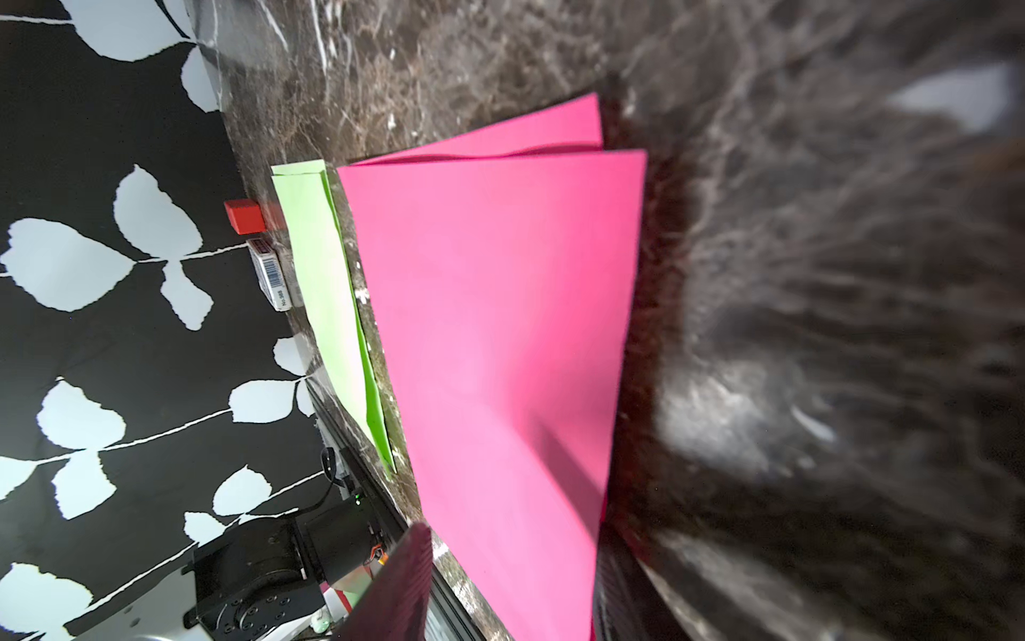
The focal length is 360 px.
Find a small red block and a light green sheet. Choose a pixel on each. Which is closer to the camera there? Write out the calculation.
Small red block: at (243, 210), depth: about 40.8 cm
Light green sheet: at (300, 179), depth: about 23.5 cm
Comparison: 23.5 < 40.8
Answer: light green sheet
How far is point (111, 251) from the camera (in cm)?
44.1
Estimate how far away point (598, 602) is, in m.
0.09
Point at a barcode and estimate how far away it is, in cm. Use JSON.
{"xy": [272, 270], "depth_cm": 42.2}
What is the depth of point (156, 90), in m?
0.43
